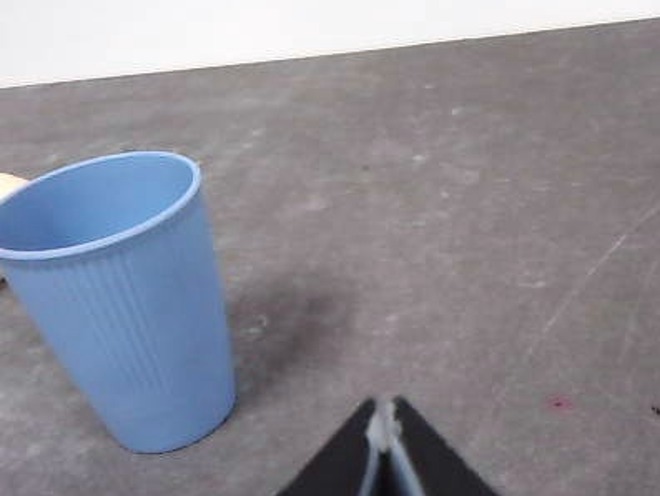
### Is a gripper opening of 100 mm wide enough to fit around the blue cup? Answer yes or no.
yes

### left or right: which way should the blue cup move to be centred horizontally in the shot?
right

